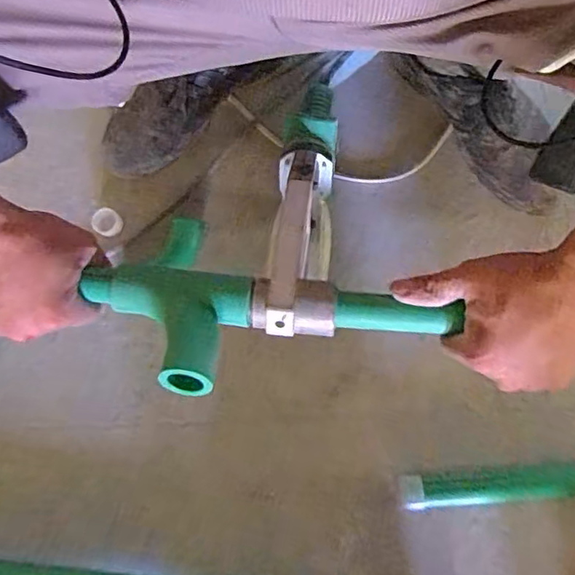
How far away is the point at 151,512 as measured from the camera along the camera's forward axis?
0.581m

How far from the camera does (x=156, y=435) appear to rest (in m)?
0.605

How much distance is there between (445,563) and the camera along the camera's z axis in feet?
1.874

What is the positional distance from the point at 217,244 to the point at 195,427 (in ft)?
0.596

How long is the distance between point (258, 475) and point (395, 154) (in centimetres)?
36.3

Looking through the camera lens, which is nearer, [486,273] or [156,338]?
[486,273]

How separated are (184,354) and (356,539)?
299mm

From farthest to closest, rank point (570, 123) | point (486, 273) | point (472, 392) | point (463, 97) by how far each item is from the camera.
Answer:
point (472, 392) → point (463, 97) → point (486, 273) → point (570, 123)

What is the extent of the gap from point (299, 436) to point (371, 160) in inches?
11.98

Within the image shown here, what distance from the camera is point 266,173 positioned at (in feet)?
2.050

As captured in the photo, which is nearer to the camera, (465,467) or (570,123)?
(570,123)

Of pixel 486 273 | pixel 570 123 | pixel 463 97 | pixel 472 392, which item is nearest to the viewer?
pixel 570 123

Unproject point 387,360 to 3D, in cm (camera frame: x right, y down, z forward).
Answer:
(10.6, 6.9, 60.6)

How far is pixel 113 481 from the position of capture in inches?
23.47

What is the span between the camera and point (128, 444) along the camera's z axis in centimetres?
60.8

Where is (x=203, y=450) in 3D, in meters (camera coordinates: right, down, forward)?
(-0.079, 0.147, 0.594)

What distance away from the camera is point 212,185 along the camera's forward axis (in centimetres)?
61.5

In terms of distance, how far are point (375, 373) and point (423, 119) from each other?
286mm

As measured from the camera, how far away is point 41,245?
0.392 metres

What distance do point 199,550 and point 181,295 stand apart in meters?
0.286

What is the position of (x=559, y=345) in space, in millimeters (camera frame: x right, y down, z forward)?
(170, 32, 353)

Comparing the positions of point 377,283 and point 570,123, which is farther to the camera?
point 377,283

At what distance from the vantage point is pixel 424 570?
57.0cm
